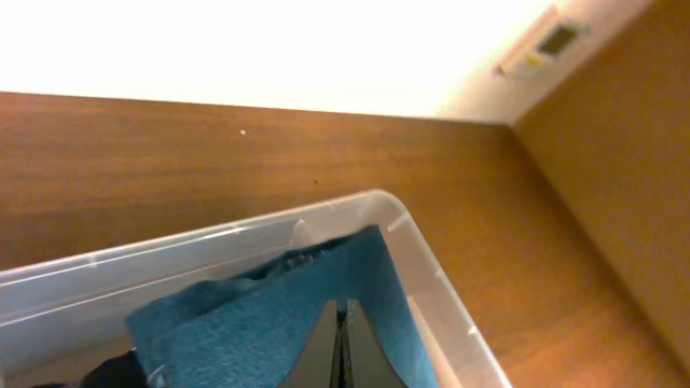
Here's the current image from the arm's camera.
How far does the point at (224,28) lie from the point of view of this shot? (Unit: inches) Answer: 15.3 in.
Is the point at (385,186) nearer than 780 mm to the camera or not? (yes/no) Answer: Yes.
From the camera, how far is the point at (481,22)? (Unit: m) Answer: 0.523 m.
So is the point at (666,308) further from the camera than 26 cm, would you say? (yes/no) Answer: Yes.
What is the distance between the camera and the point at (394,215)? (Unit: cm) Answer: 32.1 cm.
